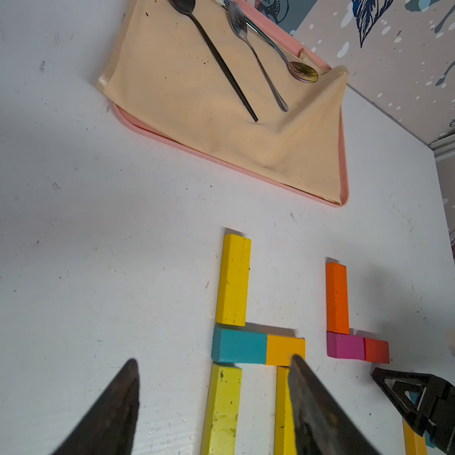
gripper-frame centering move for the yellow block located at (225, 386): 1.3 cm to the right and 15.4 cm down
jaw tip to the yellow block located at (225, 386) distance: 17.9 cm
